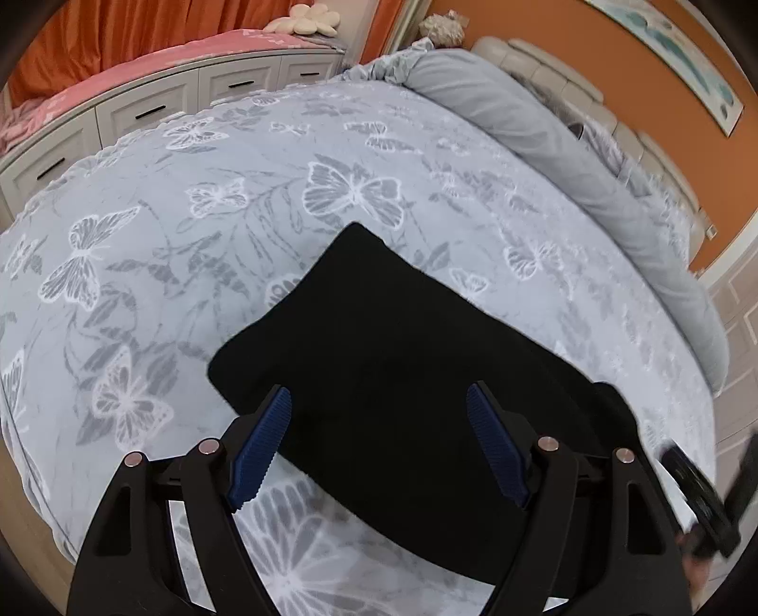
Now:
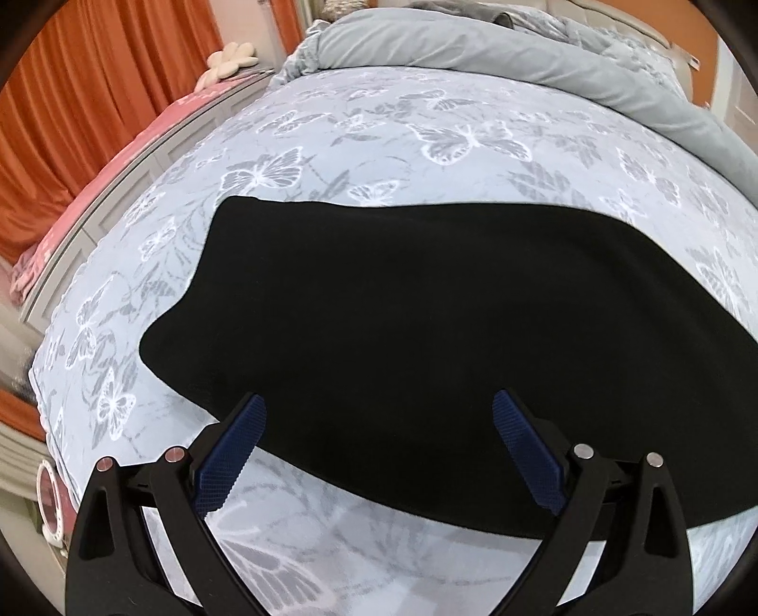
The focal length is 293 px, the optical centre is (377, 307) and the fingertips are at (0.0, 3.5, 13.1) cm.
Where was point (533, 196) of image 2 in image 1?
[569, 339]
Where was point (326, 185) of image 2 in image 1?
[430, 251]
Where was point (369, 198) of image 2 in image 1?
[466, 289]
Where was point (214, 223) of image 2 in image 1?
[336, 247]
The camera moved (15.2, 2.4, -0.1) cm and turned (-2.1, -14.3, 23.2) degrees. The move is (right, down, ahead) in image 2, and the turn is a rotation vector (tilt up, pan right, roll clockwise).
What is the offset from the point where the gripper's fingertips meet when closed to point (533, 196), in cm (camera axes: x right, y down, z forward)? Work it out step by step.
Match in image 1: (569, 339)
Lens distortion: too large to triangulate
Depth by eye ≈ 24.3 cm
Right of the camera ≈ 15.4 cm
Down from the camera ≈ -10.9 cm
From the fingertips = (right, down, depth) - fingertips = (15.4, -10.9, 24.3) - (0.0, 3.5, 13.1) = (15.4, -14.4, 11.2) cm
Is that point where the fingertips would close? no
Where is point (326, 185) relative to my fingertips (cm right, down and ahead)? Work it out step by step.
Match in image 1: (430, 251)
Lens distortion: small
Corrected for the turn = (430, 251) rotated by (2.1, 14.3, -23.2) degrees = (478, 203)
Parallax in x = 478 - 326 = 152 px
Pixels from centre = 478 - 377 = 101 px
Depth = (focal length * move right - pixels from centre * move ahead) / parallax = (293 * 15.2 - 101 * (-0.1)) / 152 = (4453.6 - (-10.1)) / 152 = 4463.7 / 152 = 29.4 cm
Right of the camera ≈ -5.4 cm
Down from the camera ≈ -13.2 cm
From the fingertips = (right, down, depth) - fingertips = (-5.4, -13.2, 29.4) - (0.0, 3.5, 13.1) = (-5.4, -16.7, 16.3) cm
Is that point where the fingertips would close? no
